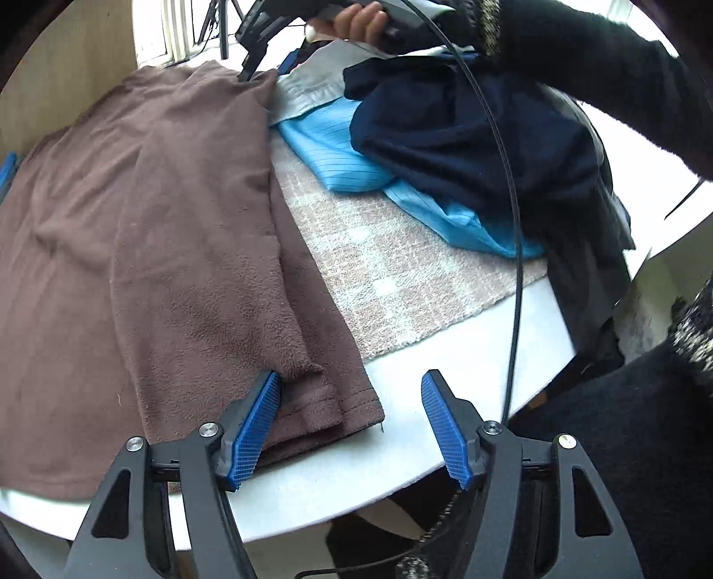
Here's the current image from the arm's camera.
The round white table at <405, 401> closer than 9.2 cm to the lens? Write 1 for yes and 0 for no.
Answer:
0
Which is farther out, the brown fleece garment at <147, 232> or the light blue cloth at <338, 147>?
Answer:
Of the two, the brown fleece garment at <147, 232> and the light blue cloth at <338, 147>, the farther is the light blue cloth.
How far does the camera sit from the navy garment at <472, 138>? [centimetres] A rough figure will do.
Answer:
The distance between the lens and the navy garment at <472, 138> is 15 cm.
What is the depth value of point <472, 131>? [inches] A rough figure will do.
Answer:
From the viewpoint of this photo, point <472, 131> is 6 in away.
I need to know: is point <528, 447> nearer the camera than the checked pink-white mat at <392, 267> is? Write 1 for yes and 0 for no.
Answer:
1
